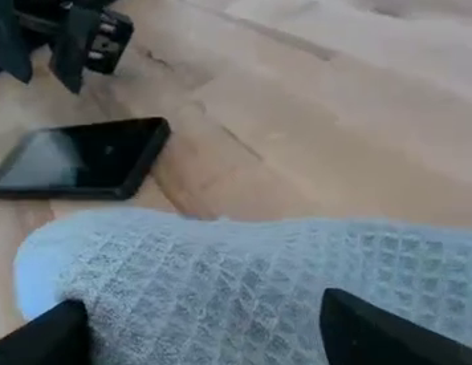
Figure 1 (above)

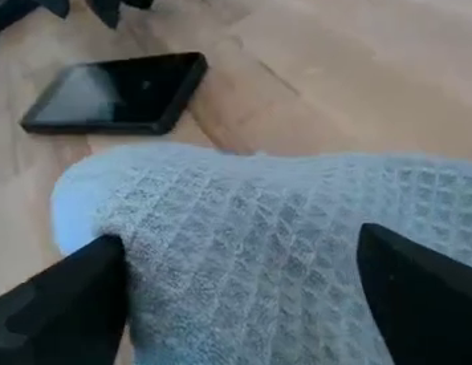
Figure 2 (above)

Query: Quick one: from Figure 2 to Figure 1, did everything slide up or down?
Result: down
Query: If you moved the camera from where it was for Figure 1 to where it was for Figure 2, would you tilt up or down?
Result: down
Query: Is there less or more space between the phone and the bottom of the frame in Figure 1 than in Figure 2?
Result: less
